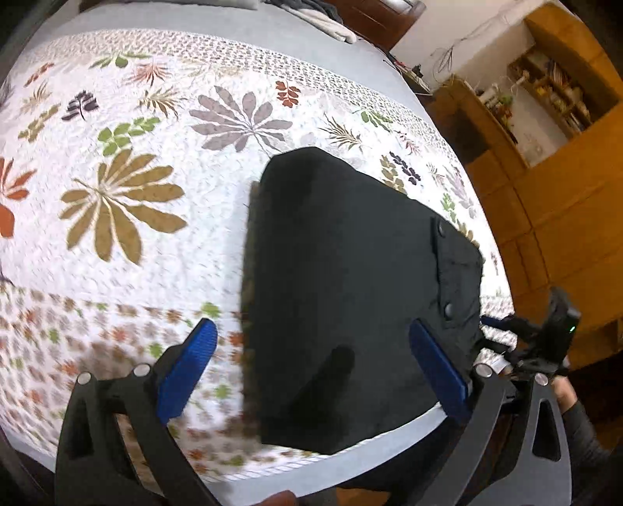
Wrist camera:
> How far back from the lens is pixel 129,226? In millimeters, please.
approx. 166 mm
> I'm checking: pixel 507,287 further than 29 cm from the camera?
yep
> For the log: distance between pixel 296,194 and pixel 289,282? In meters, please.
approx. 0.072 m
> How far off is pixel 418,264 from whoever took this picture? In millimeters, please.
approx. 200 mm
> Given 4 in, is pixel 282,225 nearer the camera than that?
nope
